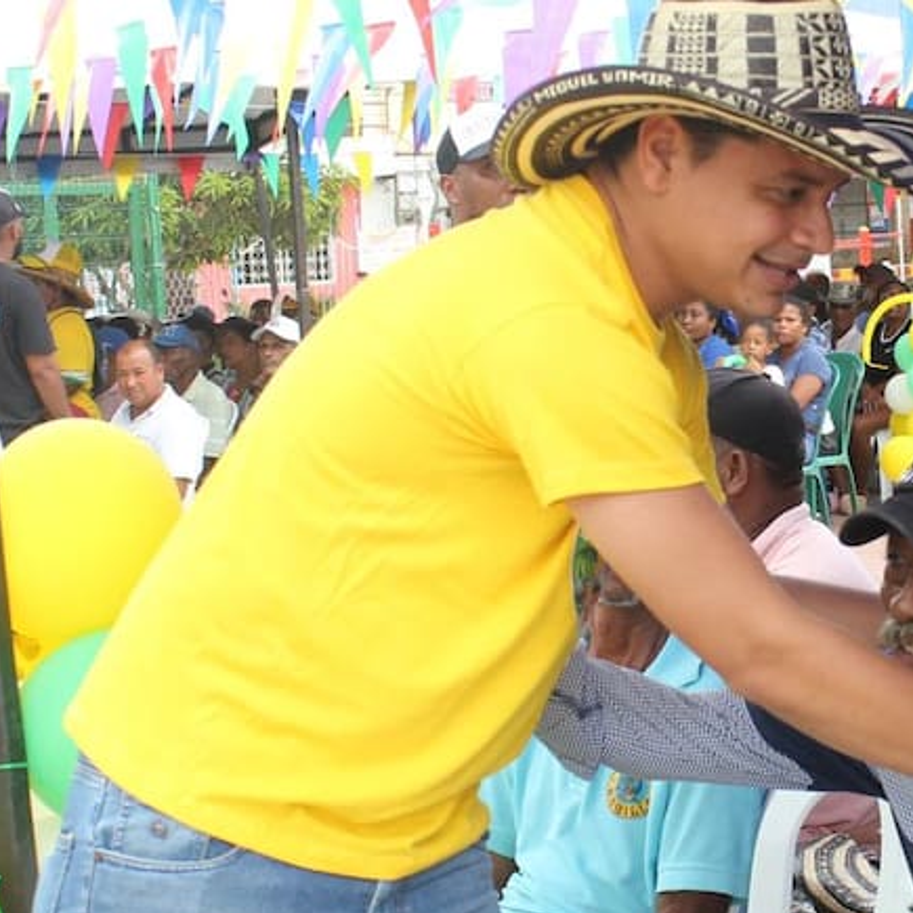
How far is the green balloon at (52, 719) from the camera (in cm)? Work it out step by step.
Edge pixels: (96, 631), (55, 814)
Actual span ≈ 22.3 cm
Span in pixels = sqrt((96 - 55)^2 + (814 - 631)^2) = 188 px
Focal length ≈ 2270 px
Distance = focal length * actual span / span in pixels = 2270 * 22.3 / 188 = 269.3 cm
